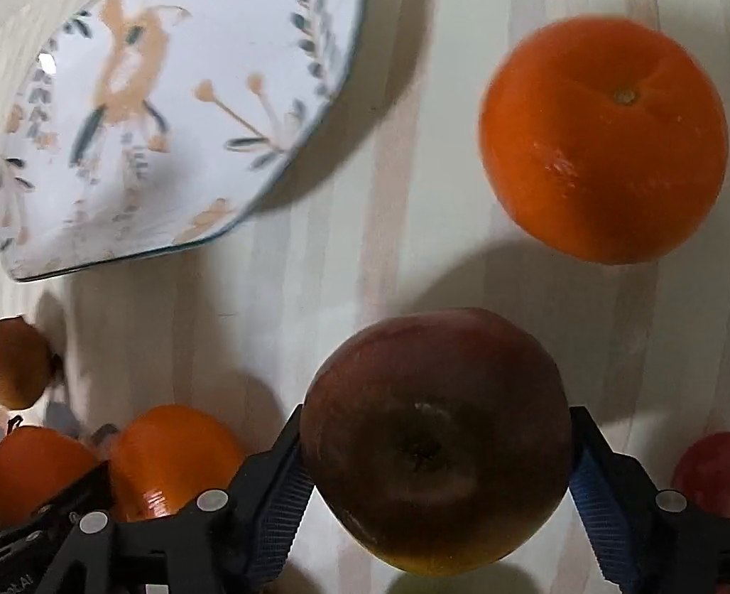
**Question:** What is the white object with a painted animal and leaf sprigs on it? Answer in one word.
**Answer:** Plate

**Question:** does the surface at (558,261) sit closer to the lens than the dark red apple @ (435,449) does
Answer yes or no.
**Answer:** No

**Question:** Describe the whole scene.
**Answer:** A black gripper has its jaws around a dark, reddish round fruit above a pale striped cloth. Several orange fruits and other round items lie around it, with a red one at the right edge. Part of a white plate with painted decoration is at the top left.

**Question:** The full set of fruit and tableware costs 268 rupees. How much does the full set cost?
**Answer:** 268 rupees

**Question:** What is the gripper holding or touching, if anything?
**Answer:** A dark reddish-purple round fruit

